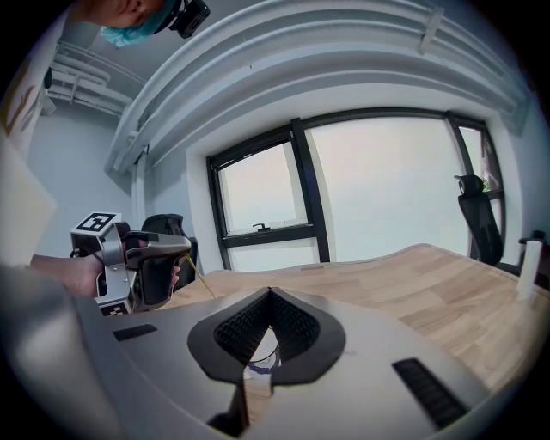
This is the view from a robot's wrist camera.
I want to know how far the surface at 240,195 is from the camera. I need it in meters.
1.149 m
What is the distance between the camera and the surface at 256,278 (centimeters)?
61.9 cm
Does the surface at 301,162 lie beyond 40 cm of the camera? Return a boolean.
True
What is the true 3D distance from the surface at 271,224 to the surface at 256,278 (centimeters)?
53.5 cm
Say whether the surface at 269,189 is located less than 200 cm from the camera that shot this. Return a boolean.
True
